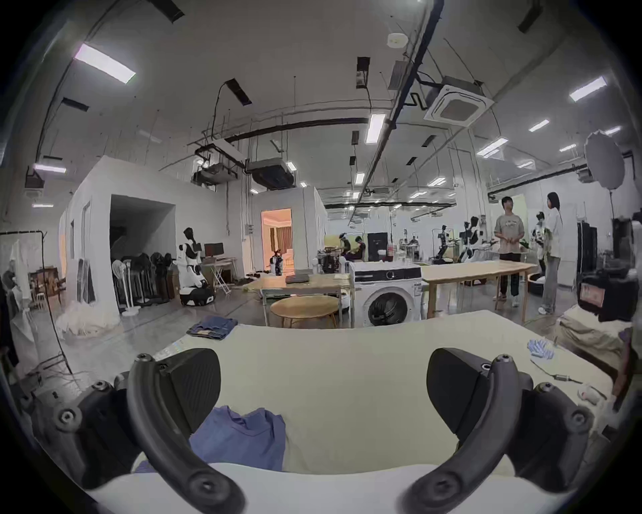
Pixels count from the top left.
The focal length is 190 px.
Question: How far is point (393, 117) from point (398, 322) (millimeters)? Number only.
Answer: 3929

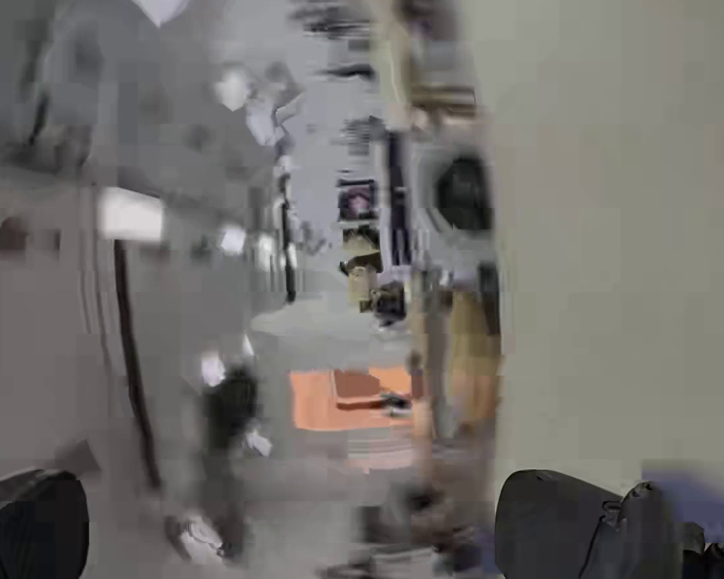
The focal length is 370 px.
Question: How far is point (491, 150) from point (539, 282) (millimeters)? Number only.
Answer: 384

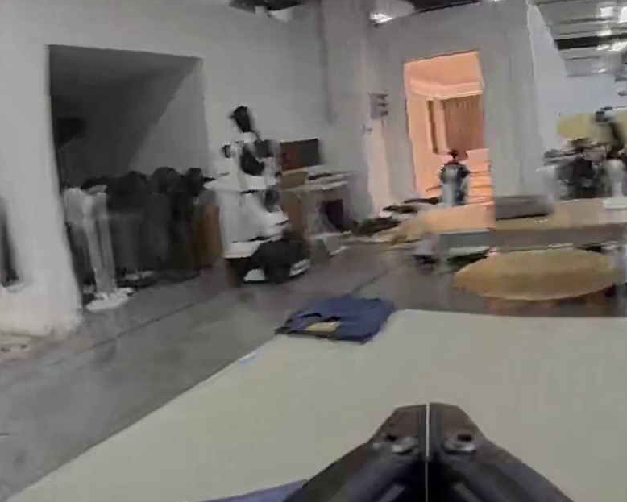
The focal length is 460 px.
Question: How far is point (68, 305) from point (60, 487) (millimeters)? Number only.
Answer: 3506

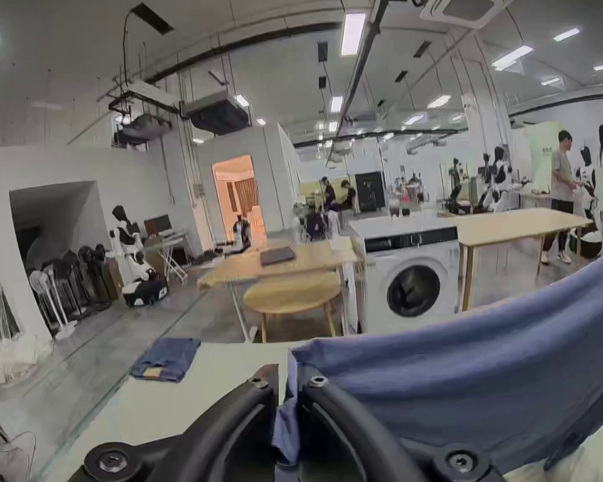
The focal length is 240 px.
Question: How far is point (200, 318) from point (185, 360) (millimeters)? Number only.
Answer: 1850

